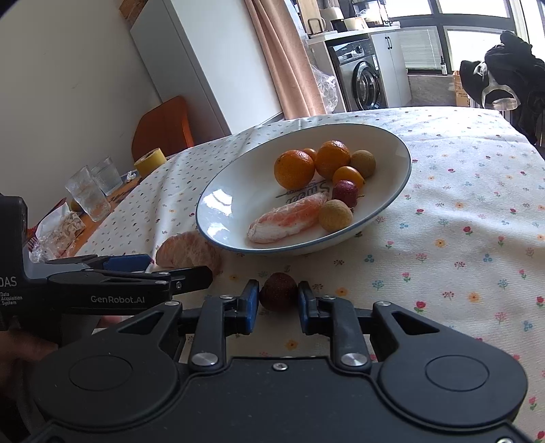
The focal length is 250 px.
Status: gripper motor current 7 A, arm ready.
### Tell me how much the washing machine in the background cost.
I can't tell its price from the photo.

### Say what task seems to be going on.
The gripper seems to be picking up a small dark round item beside a bowl of fruit.

### How much farther into the scene does the spot located at column 460, row 239 lie than the small dark fruit located at column 278, row 290? In metres, please.
0.022m

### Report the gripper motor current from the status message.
7 A

### Work out how far the bowl located at column 238, row 239 is from the camera's viewpoint. In metres, please.
0.222m

### what depth is pixel column 213, row 67 at
In metres, please.
0.881m

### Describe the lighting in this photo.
Bright, soft daylight from the windows.

